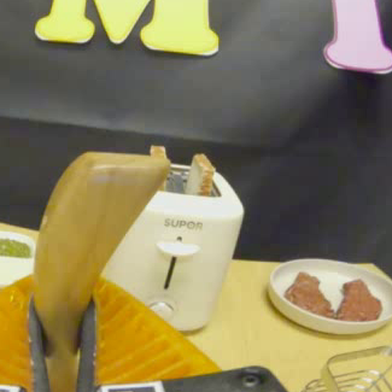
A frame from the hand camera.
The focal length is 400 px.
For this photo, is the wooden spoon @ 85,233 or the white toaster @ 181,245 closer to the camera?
wooden spoon

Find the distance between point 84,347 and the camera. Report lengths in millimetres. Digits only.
95

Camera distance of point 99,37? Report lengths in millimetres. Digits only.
656

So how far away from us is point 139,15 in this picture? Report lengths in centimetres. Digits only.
66.2

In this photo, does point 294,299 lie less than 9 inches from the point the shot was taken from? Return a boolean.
False

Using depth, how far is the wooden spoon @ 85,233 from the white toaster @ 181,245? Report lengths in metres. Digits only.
0.266

